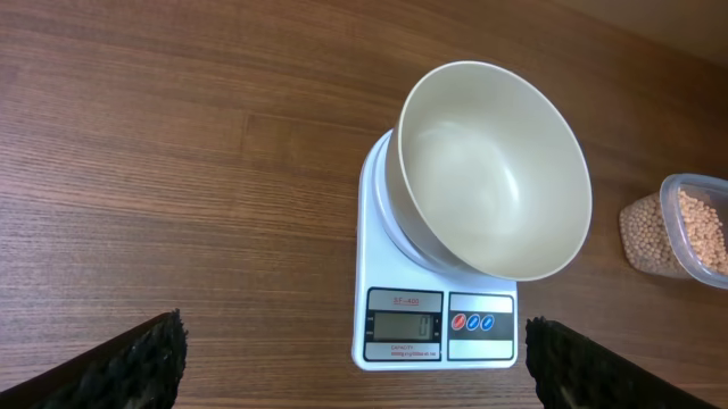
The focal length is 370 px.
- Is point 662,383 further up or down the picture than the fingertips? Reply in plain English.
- Point 662,383 is further down in the picture.
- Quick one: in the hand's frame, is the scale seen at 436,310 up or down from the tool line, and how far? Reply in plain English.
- The up/down offset of the scale seen at 436,310 from the tool axis, in the end effector's frame, is 14 cm down.
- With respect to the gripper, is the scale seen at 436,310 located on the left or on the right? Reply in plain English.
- In this image, the scale seen at 436,310 sits on the gripper's right.
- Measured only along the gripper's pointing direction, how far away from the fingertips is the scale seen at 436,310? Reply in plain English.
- Counting only the direction the gripper points, the scale seen at 436,310 is ahead of the jaw tips by 16 cm.
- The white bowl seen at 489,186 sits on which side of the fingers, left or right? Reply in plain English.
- Relative to my fingers, the white bowl seen at 489,186 is on my right.
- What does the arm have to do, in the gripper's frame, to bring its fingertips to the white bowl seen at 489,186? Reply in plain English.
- The fingertips will meet the white bowl seen at 489,186 after a gripper-frame move of 11 cm right, 6 cm down and 24 cm forward.
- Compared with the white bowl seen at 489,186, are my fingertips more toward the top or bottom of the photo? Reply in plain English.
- The fingertips are nearer the bottom of the photo than the white bowl seen at 489,186.
